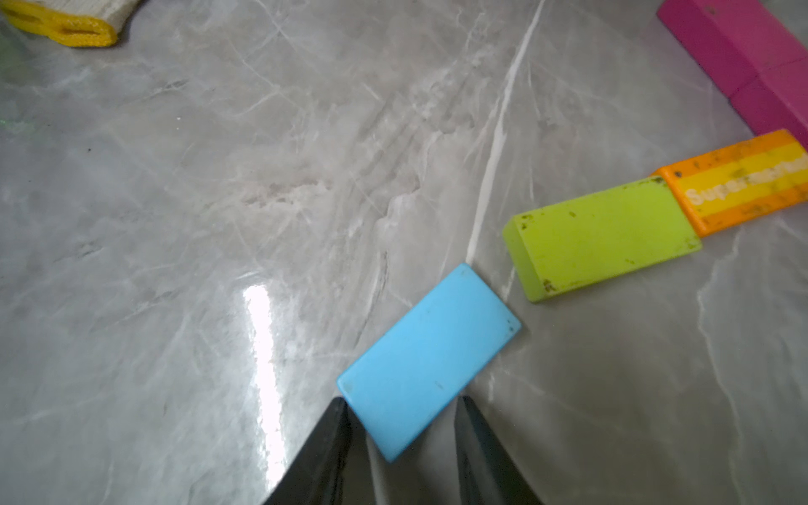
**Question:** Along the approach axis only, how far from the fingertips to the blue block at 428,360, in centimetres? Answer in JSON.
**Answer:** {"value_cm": 0.6}

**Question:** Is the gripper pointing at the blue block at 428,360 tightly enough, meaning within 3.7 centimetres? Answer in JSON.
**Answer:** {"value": true}

